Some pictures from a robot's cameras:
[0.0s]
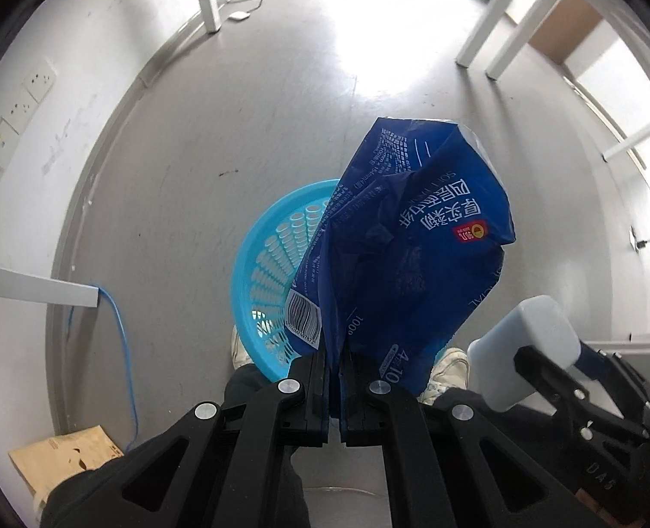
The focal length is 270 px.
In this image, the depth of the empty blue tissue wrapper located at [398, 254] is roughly 0.111 meters.
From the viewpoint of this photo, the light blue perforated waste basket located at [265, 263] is 0.330 meters away.
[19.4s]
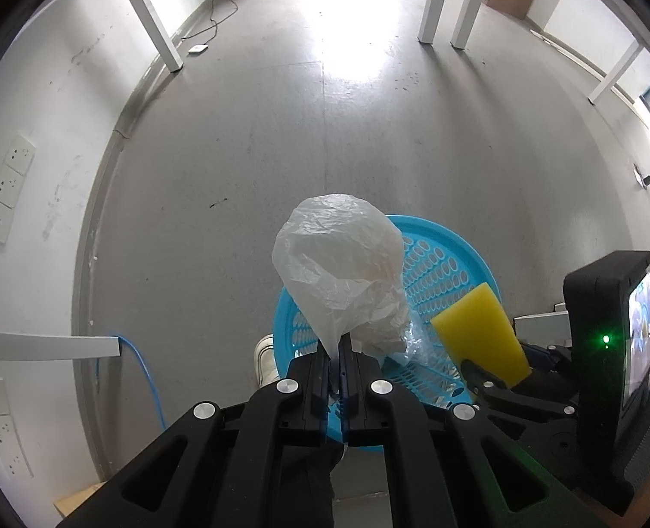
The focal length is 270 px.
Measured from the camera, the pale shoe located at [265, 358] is 0.451 meters away.
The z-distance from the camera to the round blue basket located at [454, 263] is 0.305 meters.
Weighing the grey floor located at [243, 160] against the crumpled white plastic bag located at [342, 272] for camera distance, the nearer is the crumpled white plastic bag.
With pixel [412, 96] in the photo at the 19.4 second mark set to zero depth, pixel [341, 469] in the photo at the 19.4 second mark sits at -0.211 meters.
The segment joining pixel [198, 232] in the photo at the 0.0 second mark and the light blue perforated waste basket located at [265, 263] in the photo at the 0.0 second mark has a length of 0.293 meters.
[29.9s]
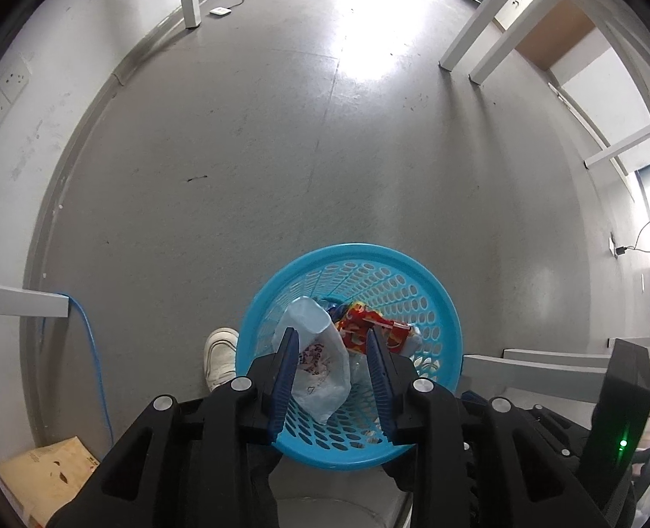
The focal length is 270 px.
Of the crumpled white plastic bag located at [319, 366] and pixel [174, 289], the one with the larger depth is pixel [174, 289].
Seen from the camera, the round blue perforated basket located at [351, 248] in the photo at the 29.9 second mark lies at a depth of 0.291 meters.
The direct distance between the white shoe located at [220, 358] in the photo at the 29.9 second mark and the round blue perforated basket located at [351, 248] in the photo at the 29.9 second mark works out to 0.307 meters.
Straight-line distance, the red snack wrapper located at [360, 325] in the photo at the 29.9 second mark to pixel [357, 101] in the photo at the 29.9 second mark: 0.603 meters.
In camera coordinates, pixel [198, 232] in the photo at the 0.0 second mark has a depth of 0.531 meters.
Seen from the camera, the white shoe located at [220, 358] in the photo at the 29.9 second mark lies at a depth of 0.417 meters.
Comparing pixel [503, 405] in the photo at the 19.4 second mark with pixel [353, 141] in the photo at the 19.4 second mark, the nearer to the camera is pixel [503, 405] in the photo at the 19.4 second mark.
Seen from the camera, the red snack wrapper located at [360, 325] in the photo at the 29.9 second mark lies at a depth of 0.387 meters.
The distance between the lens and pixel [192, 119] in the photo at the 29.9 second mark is 0.545 meters.
